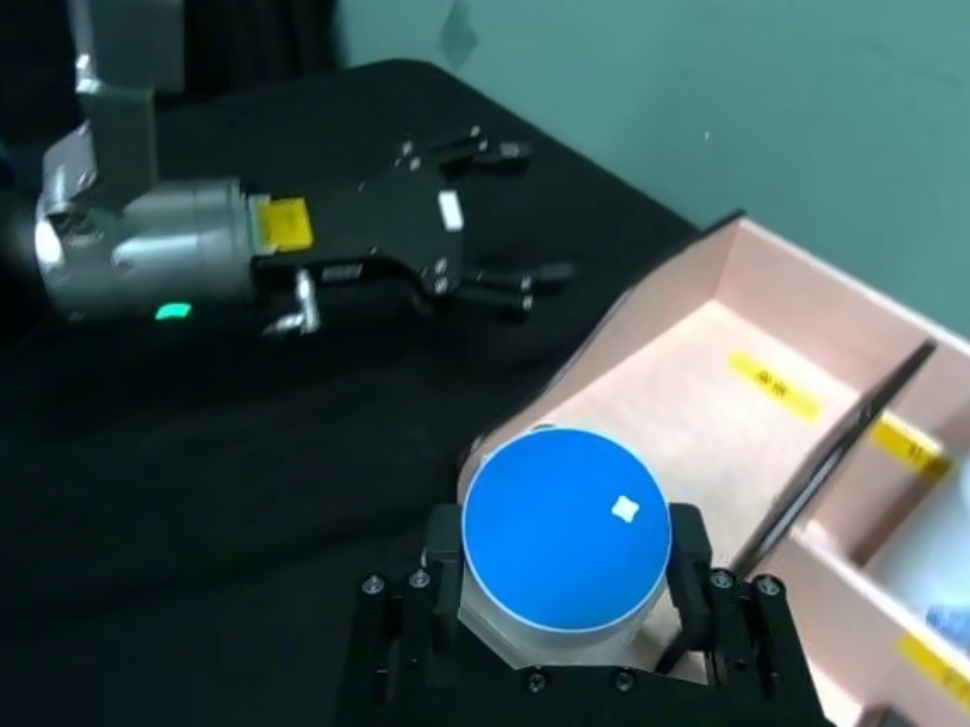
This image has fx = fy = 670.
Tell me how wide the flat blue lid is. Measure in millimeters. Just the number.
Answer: 46
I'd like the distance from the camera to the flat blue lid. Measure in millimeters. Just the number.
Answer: 149
